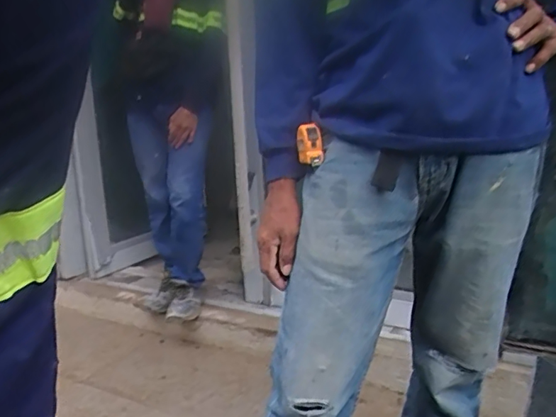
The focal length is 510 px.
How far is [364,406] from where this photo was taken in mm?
1512

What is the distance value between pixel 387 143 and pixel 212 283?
66.97 inches

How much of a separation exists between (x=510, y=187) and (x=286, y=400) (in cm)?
44.5

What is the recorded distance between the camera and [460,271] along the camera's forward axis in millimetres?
731

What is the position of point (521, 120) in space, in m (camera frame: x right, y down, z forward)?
(0.320, -0.116, 0.669)

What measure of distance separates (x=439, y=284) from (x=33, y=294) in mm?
620

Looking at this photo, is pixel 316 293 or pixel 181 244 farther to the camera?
pixel 181 244

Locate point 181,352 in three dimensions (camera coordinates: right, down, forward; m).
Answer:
(-0.357, 0.530, 1.877)

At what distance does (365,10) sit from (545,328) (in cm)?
102.8

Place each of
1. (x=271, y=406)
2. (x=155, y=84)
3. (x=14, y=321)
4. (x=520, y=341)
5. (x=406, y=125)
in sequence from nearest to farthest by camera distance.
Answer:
(x=14, y=321) < (x=406, y=125) < (x=271, y=406) < (x=520, y=341) < (x=155, y=84)

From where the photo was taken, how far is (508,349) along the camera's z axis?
1.334 m

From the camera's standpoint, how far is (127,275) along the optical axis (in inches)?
95.35

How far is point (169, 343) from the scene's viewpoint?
6.270ft

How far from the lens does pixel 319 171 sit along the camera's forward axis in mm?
754

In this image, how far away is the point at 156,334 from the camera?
6.579 ft

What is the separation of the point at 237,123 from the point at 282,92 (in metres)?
1.063

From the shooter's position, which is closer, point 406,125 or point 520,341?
point 406,125

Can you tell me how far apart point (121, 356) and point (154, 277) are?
20.94 inches

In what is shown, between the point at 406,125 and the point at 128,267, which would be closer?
the point at 406,125

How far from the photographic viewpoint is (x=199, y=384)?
1.632m

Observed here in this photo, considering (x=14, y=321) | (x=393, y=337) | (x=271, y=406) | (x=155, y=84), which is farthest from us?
(x=155, y=84)

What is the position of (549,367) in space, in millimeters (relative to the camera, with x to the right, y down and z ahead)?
(467, 274, 875)

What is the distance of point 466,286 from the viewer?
0.740 m
